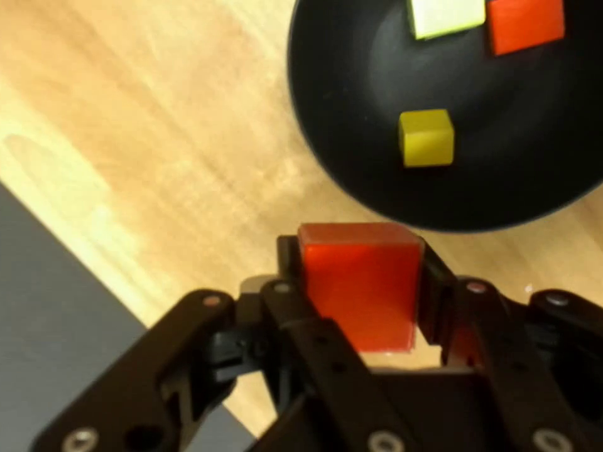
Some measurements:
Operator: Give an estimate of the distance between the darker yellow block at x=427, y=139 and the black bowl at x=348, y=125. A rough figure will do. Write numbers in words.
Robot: Five centimetres
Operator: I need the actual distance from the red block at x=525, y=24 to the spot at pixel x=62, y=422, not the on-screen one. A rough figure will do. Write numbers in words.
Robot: Twenty-seven centimetres
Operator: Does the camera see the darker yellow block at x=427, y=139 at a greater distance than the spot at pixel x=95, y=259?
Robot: No
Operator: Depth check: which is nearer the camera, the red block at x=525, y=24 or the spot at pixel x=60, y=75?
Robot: The red block at x=525, y=24
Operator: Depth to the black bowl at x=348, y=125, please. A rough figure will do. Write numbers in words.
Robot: Twenty-eight centimetres
